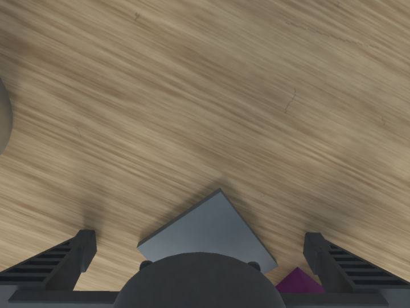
Is it more than 3.7 inches from the camera to the tile near (209, 234)?
Yes
depth from camera for the spot at (173, 219)
Measure in inches. Digits only.
6.1
What's the depth of the spot at (279, 225) in this frame in inches? Digits only.
6.3
In terms of distance from the camera, does the spot at (387, 35) exceed the spot at (227, 299)?
Yes
What's the distance between the spot at (351, 134) and the spot at (279, 225) in inches? Digits only.
2.2
Roughly how far is the tile near (209, 234) from the spot at (227, 299) in the actual scene in inches? Digits only.
2.9
Tell me if the spot at (267, 18) is beyond 2.7 inches from the camera.
Yes
Estimate the distance between the camera and the spot at (351, 134). Measure in inches. Digits only.
5.7
